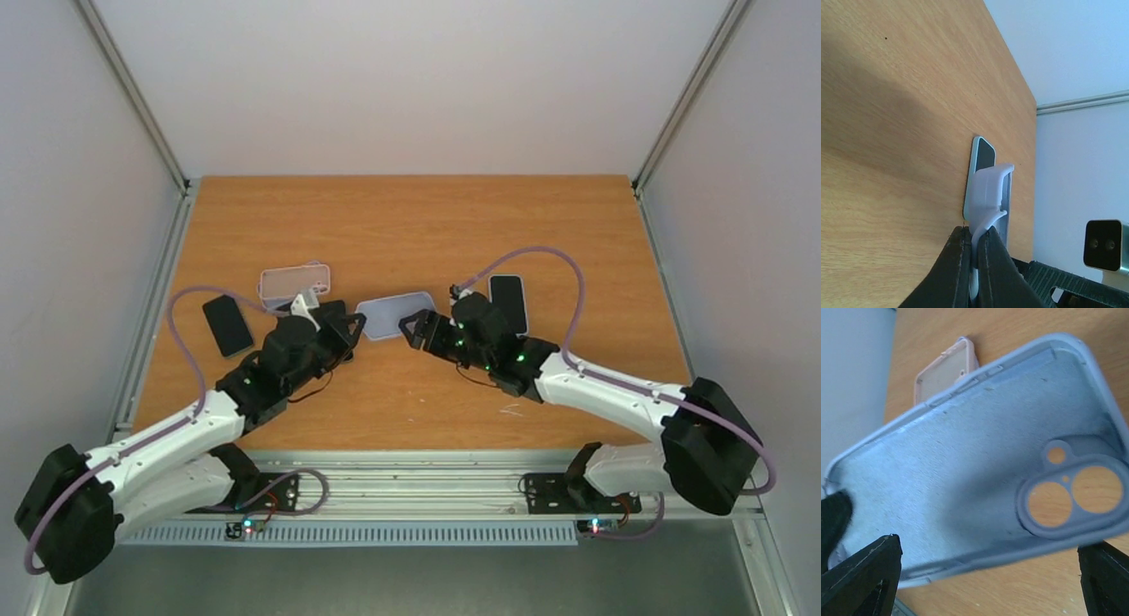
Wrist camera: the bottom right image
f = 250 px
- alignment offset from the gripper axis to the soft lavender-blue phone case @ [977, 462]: Left: 0.5 centimeters, up: 2.6 centimeters
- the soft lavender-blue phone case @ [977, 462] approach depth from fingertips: 2.2 centimeters
